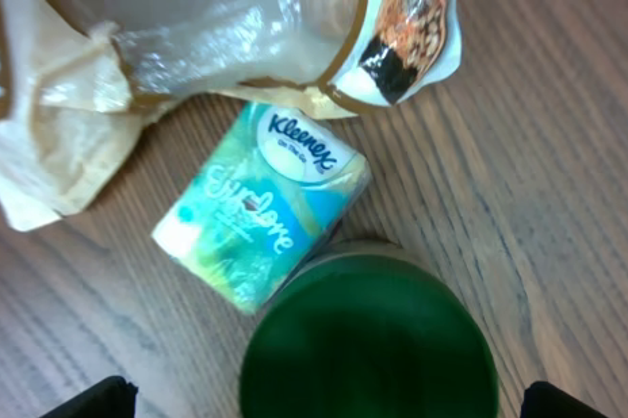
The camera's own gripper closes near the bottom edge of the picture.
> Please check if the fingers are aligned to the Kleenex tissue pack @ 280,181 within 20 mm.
no
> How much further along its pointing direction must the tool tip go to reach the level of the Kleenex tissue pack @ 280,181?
8.5 cm
